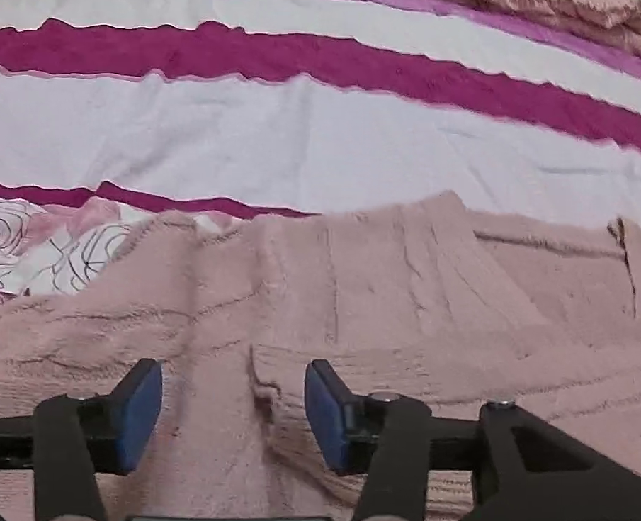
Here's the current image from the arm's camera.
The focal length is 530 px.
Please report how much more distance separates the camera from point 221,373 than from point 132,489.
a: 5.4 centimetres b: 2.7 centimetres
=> a
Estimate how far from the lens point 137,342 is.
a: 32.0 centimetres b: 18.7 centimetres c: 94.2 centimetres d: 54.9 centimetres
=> b
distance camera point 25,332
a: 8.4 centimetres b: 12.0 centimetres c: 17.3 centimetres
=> c
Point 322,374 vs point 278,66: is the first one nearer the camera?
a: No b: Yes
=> b
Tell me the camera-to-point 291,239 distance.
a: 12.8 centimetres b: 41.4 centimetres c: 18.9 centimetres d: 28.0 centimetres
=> d
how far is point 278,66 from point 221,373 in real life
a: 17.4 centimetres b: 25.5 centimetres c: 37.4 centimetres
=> c
